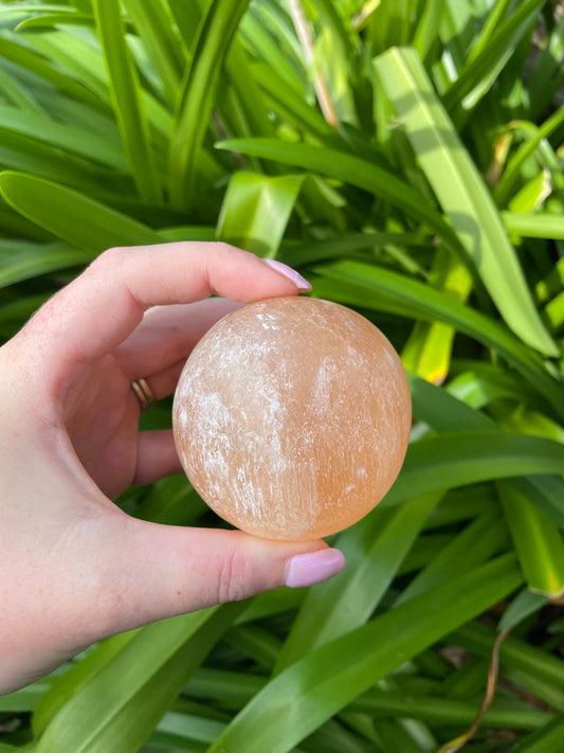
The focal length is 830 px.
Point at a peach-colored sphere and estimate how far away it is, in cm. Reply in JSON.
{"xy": [293, 418], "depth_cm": 23.1}
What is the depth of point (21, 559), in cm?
23.2
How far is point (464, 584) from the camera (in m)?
0.32
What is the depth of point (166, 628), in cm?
29.4
